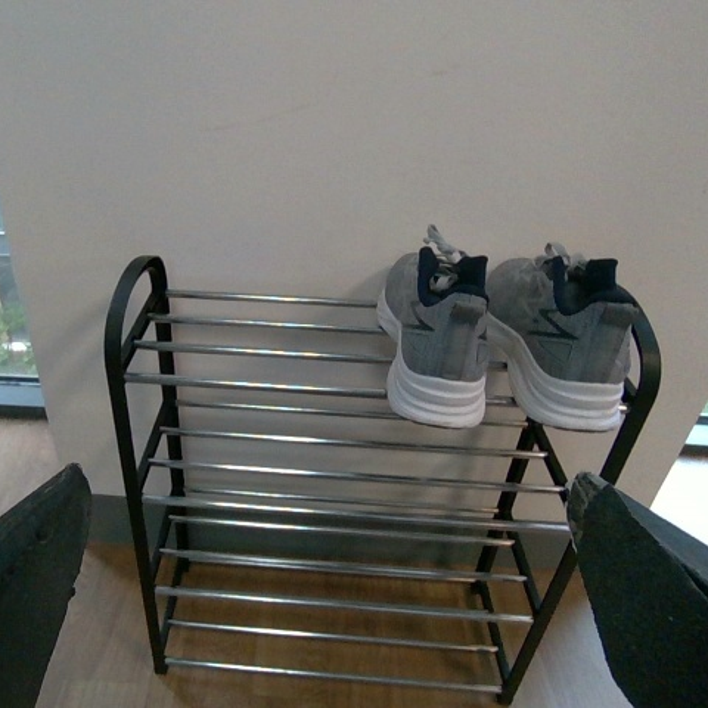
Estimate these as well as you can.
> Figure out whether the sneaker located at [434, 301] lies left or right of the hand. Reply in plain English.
With respect to the fingers, the sneaker located at [434, 301] is located on the right.
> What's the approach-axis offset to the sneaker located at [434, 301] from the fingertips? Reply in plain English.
The remaining forward travel before the fingers are even with the sneaker located at [434, 301] is 0.338 meters.
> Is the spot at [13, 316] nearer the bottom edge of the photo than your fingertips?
No.
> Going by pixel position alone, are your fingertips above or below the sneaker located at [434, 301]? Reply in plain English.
The fingertips appear below the sneaker located at [434, 301] in the 2D image.
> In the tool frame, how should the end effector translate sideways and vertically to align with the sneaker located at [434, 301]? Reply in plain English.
In the tool frame, pointing the fingers straight at the sneaker located at [434, 301] calls for a shift of 0.118 meters right and 0.118 meters down.
